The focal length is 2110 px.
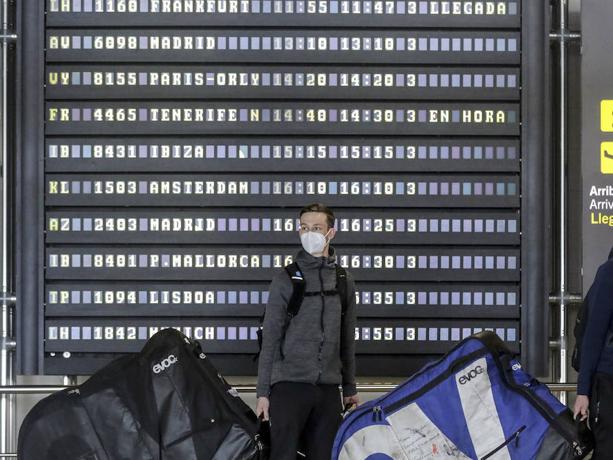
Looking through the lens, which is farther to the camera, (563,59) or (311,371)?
(563,59)

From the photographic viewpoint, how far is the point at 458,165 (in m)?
12.7

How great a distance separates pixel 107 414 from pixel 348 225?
239cm

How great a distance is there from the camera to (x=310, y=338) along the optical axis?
11.1 m

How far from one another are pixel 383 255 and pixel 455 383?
2050 millimetres

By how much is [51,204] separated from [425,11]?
99.9 inches

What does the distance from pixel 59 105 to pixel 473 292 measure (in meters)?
2.74

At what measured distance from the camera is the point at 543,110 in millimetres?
12735

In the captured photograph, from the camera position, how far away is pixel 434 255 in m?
12.7

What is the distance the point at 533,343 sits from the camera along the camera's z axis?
41.4ft

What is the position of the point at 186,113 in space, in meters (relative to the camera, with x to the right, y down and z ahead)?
(-0.72, -0.70, 12.71)

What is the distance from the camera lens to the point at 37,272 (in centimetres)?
1264

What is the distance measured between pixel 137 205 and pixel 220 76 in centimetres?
92

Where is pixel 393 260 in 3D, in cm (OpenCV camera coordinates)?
(53, 18, 1272)

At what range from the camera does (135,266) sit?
12.7 meters

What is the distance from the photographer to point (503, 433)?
418 inches

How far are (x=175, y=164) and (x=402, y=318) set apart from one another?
165 cm

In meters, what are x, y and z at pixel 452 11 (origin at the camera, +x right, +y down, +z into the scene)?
(0.89, -1.33, 12.81)

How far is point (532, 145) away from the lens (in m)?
12.7
